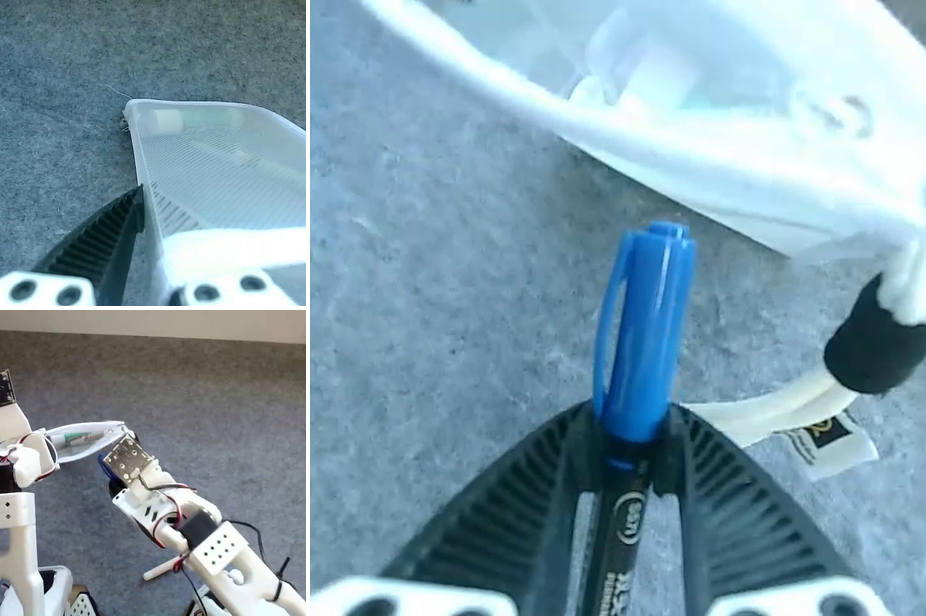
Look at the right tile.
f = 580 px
For this image, determine the depth of the blue pen @ (646, 322).
About 0.116m
The point at (574, 347) is how far from the camera?
About 0.249m
Range to the point at (829, 584)?
About 0.074m
